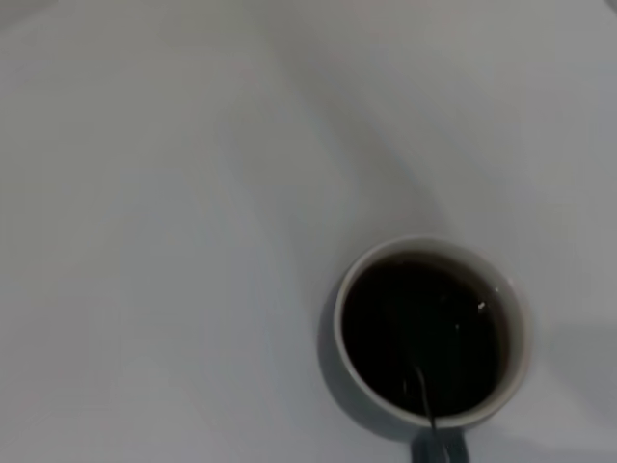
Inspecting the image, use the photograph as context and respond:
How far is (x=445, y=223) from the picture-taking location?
34.3cm

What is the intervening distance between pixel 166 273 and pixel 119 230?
0.039 meters

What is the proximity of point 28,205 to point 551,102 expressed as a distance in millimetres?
324

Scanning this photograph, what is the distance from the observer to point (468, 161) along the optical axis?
357mm

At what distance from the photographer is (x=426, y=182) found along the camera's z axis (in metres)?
0.352

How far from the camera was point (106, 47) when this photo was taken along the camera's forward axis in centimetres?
38.0

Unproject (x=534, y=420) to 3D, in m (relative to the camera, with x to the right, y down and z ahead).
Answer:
(0.115, 0.098, 0.309)

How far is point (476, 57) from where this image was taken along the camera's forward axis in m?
0.382

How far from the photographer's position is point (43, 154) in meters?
0.354

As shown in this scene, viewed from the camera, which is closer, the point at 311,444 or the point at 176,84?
the point at 311,444

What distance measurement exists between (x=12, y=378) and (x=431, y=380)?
0.218 m

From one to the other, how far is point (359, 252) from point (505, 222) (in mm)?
88

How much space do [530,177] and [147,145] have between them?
0.765 feet

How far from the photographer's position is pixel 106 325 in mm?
320

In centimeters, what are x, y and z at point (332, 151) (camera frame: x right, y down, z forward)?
(1.0, -5.0, 35.8)

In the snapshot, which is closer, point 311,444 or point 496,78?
point 311,444

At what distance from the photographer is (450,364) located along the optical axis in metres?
0.300

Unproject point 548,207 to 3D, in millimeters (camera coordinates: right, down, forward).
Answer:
(138, -15, 348)

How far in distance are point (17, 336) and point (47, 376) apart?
29mm

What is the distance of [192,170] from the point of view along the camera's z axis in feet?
1.156
